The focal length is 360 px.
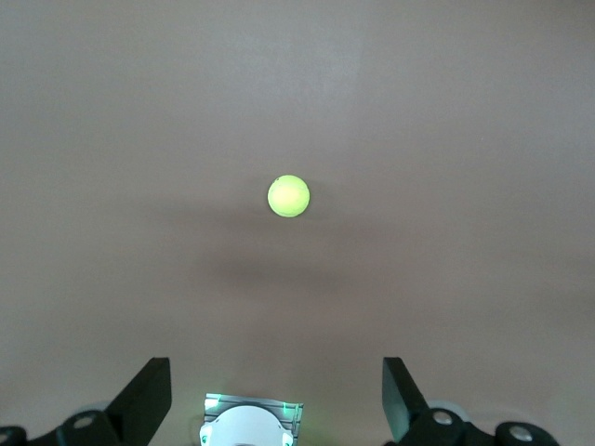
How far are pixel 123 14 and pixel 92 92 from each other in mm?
122

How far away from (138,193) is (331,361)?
46.1 centimetres

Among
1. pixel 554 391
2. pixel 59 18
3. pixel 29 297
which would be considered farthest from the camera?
pixel 554 391

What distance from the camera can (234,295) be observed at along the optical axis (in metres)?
0.641

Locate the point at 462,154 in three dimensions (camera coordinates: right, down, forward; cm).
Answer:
(26.4, -11.8, 58.4)

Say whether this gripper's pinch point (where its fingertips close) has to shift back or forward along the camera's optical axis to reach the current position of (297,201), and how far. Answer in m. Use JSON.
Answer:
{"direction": "forward", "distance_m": 0.391}

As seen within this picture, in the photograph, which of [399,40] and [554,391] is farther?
[554,391]

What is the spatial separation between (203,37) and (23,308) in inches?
22.01

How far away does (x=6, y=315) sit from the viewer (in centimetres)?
63.8

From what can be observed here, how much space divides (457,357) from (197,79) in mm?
677

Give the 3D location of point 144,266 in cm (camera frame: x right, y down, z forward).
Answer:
(-27.0, 6.8, 62.1)

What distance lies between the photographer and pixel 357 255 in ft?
2.057

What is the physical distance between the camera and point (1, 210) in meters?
0.586

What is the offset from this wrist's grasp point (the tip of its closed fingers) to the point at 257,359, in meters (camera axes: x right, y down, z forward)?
(-0.072, 0.187, 0.515)

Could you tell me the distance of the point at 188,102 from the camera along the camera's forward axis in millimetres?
550

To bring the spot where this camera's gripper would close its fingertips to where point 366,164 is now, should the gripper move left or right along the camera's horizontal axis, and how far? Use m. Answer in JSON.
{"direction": "right", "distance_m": 0.118}

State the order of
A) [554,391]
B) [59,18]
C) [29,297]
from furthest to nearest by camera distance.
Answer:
[554,391], [29,297], [59,18]

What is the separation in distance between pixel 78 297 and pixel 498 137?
0.765 m

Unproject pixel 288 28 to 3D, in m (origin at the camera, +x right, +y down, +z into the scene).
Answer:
(-0.017, -0.292, 0.525)

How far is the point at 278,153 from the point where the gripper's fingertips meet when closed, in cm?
45.0

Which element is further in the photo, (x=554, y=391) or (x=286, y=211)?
(x=554, y=391)

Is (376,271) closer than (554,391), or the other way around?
(376,271)

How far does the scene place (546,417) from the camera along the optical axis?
0.737 metres

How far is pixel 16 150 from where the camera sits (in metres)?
0.561

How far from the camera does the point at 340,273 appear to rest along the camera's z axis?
0.636 meters

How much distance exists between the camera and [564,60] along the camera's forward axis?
548mm

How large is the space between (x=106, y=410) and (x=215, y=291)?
1.743 feet
